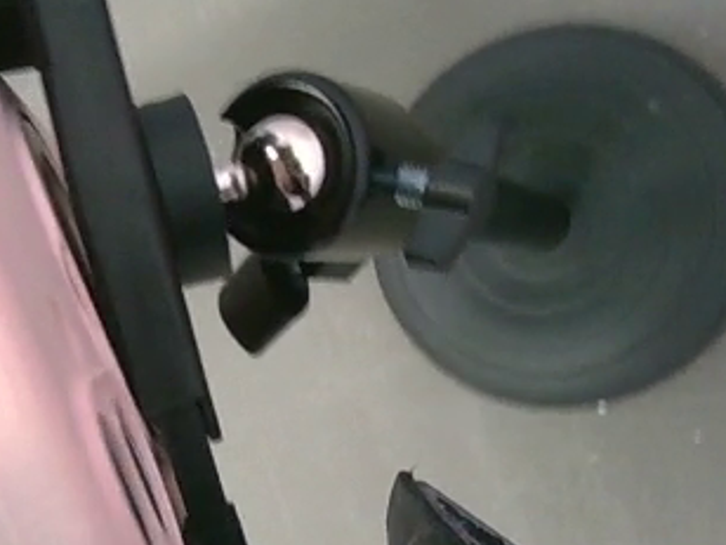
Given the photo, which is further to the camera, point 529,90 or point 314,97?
point 529,90

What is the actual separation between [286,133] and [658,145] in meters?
0.161

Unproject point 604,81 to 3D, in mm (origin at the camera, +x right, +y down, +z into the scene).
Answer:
(64, -51, 270)

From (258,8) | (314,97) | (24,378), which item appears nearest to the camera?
(24,378)

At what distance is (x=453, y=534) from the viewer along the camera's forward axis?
0.382 ft

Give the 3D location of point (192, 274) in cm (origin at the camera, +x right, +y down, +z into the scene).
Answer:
(-2.4, 0.0, 12.8)

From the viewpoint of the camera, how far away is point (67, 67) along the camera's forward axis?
0.370 ft

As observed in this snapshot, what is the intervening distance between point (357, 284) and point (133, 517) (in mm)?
251

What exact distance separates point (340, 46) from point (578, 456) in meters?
0.154

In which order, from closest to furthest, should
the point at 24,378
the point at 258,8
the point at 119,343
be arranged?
the point at 24,378
the point at 119,343
the point at 258,8

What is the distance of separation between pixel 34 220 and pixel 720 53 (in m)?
0.233

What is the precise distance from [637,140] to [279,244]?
0.161 meters

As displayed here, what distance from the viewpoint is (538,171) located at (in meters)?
0.279

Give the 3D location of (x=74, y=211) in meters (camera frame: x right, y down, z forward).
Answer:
(-0.036, -0.008, 0.114)

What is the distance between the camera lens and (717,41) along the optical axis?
0.276 metres

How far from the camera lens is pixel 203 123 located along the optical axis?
34.2cm

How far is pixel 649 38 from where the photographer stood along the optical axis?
10.56 inches

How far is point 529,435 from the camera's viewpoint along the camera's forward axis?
0.985 ft

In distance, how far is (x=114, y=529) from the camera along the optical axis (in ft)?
0.216

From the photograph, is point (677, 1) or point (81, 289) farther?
point (677, 1)

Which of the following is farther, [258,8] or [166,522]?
[258,8]

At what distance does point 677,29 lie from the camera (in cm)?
28.0

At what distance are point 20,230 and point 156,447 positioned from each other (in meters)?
0.039
